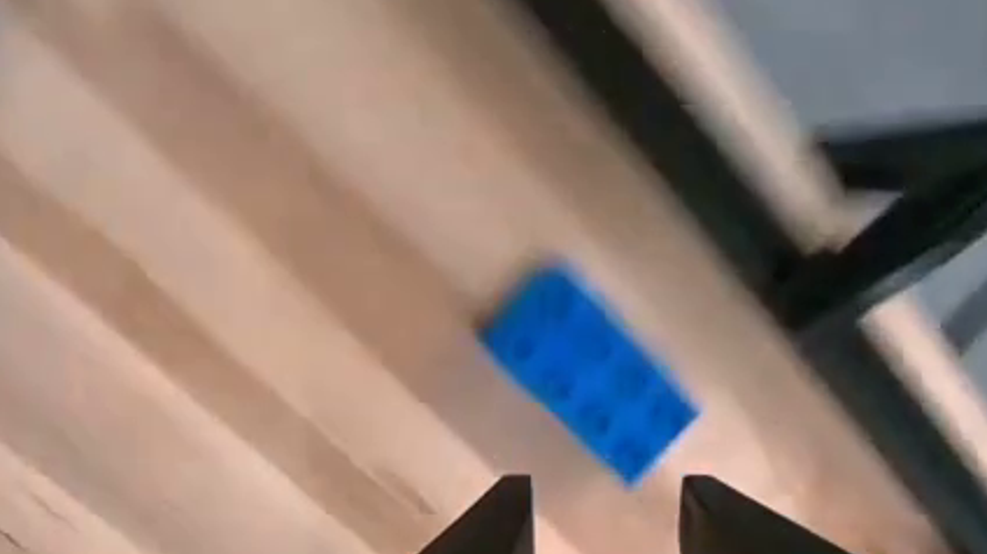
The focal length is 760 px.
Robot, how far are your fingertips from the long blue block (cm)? Approximately 11.3 cm.
